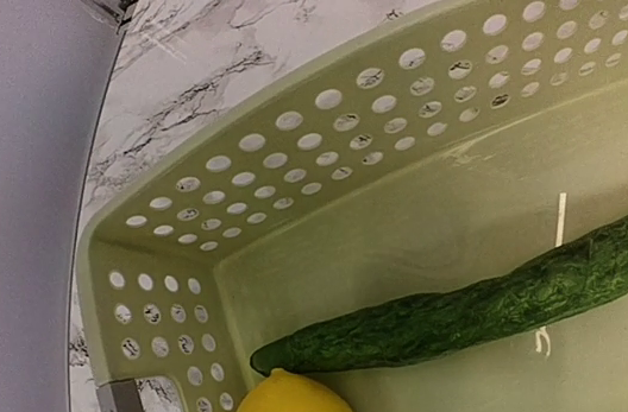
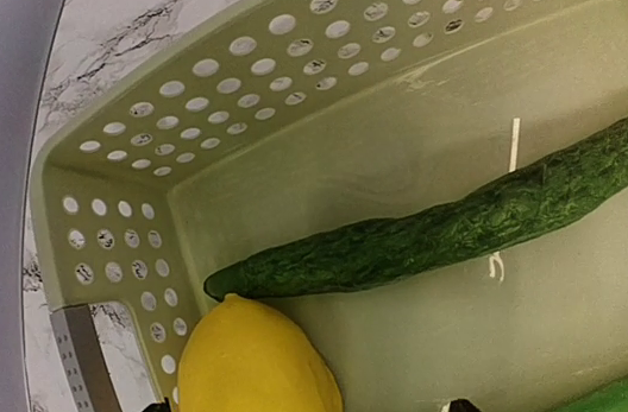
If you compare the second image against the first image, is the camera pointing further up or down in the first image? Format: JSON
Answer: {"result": "up"}
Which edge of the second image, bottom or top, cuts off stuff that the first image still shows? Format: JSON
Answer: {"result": "top"}
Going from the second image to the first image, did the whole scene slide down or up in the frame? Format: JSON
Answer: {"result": "down"}
